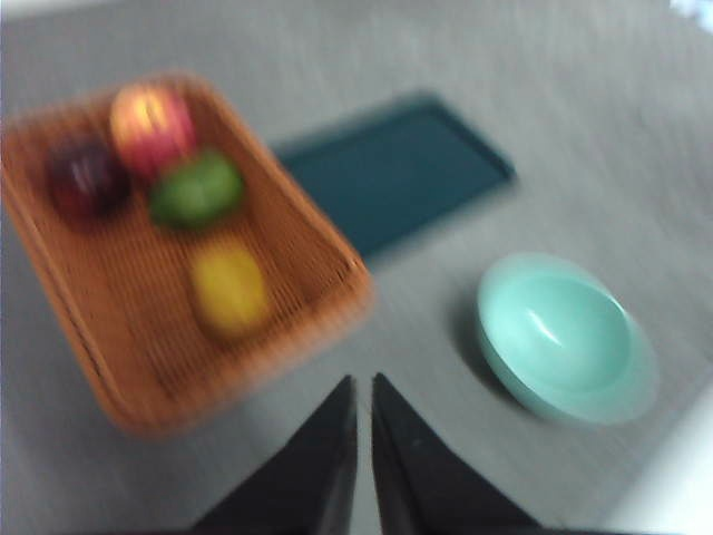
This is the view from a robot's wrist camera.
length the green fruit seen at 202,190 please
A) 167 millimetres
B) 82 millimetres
B
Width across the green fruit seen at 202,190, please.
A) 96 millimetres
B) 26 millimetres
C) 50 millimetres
C
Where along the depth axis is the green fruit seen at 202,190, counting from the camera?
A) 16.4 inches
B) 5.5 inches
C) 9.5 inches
A
